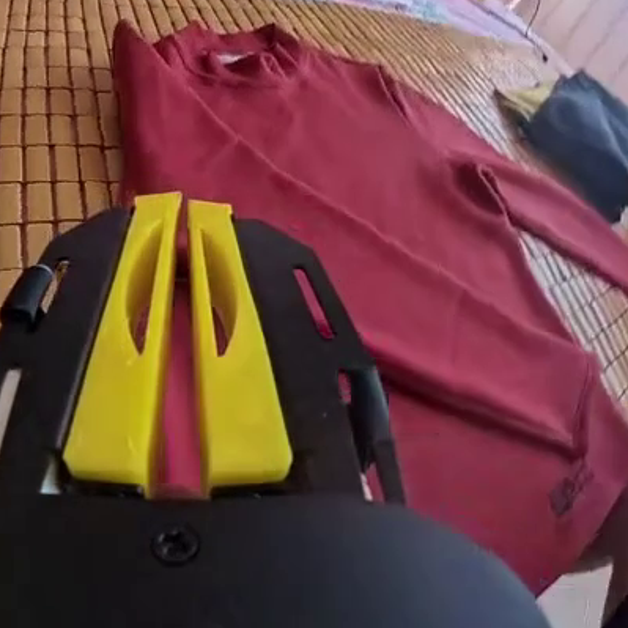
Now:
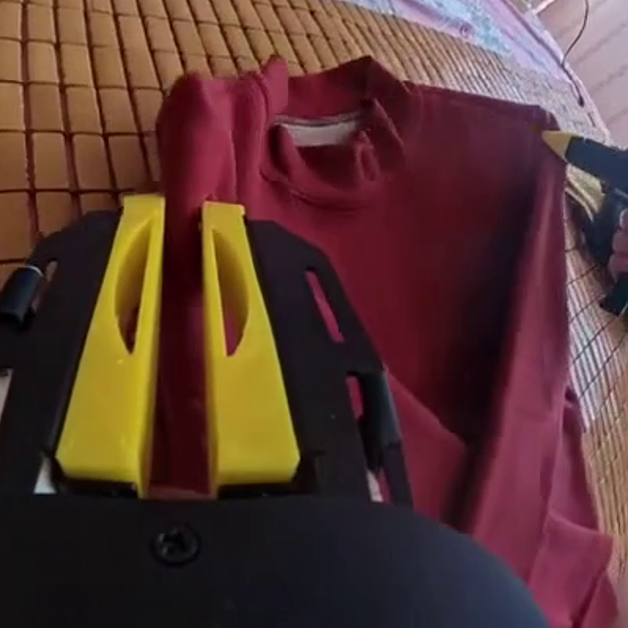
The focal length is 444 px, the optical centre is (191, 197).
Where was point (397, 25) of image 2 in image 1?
[327, 7]
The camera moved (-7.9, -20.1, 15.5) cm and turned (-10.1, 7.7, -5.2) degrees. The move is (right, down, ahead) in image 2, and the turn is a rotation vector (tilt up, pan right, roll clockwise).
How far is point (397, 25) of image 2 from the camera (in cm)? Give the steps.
Same point in image 1: (327, 7)
Lens distortion: too large to triangulate
Estimated depth ≈ 46.6 cm
